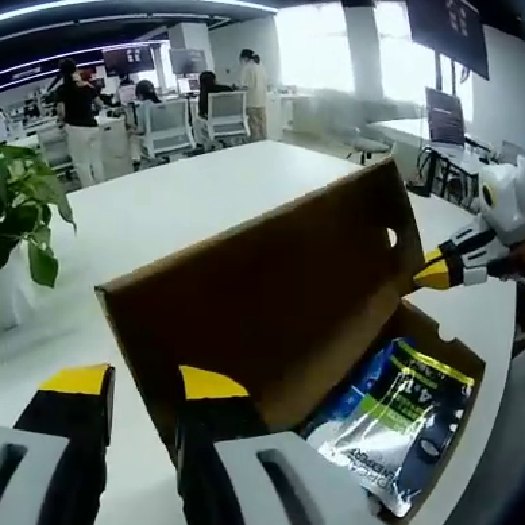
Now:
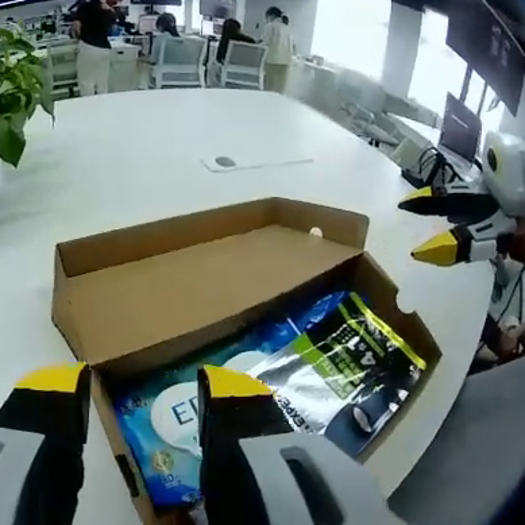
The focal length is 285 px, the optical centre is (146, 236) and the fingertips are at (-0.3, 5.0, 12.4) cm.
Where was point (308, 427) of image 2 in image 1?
[386, 469]
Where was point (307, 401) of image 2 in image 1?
[380, 450]
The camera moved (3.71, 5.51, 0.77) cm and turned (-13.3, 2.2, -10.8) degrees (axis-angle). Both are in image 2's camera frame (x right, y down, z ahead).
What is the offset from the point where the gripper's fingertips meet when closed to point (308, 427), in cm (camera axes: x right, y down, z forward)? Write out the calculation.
Same point in image 1: (386, 469)
Lens distortion: too large to triangulate
Depth: about 14.5 cm
Right of the camera: about 11.6 cm
Down from the camera: about 13.6 cm
From the fingertips = (right, down, depth) - fingertips = (11.6, 13.6, 14.5) - (-0.3, 5.0, 12.4) = (11.9, 8.6, 2.1) cm
Would the fingertips close on that exact spot? no
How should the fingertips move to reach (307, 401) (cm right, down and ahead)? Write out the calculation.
Same point in image 1: (380, 450)
Lens distortion: too large to triangulate
Depth: about 16.3 cm
Right of the camera: about 12.1 cm
Down from the camera: about 12.4 cm
From the fingertips = (right, down, depth) - fingertips = (12.1, 12.4, 16.3) - (-0.3, 5.0, 12.4) = (12.4, 7.4, 3.9) cm
Would the fingertips close on that exact spot? no
